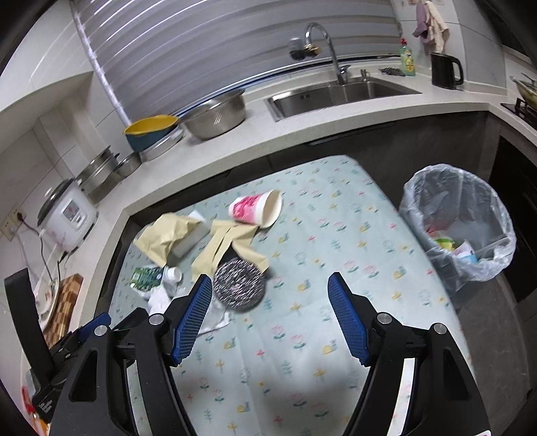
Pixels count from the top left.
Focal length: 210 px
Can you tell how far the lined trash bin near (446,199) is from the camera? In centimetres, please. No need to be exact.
36
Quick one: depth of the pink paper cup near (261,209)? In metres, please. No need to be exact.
0.36
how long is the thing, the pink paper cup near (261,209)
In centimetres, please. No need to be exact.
10
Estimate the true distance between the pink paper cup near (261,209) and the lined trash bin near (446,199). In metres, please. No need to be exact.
0.43
